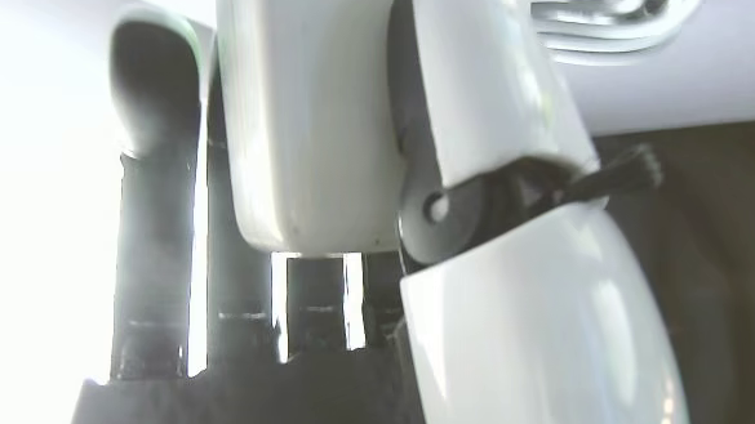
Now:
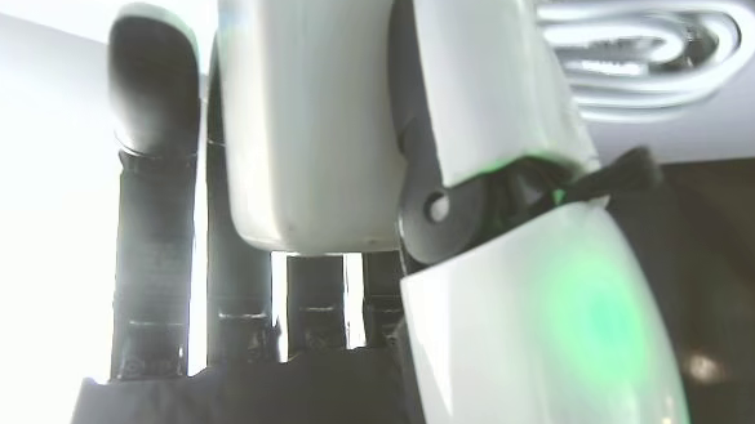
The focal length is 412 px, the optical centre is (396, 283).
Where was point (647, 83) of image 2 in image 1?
[610, 30]
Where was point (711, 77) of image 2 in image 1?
[663, 26]
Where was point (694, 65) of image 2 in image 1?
[649, 14]
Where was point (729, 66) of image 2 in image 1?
[678, 15]
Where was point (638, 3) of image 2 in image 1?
out of view
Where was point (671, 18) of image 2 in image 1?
out of view
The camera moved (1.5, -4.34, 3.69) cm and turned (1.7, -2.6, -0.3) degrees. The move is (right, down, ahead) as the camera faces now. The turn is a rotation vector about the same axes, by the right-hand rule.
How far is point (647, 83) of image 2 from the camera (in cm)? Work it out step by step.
Same point in image 1: (610, 30)
Lens distortion: too large to triangulate
Depth: about 19.7 cm
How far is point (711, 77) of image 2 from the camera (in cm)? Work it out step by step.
Same point in image 1: (663, 26)
Lens distortion: too large to triangulate
Depth: about 18.7 cm
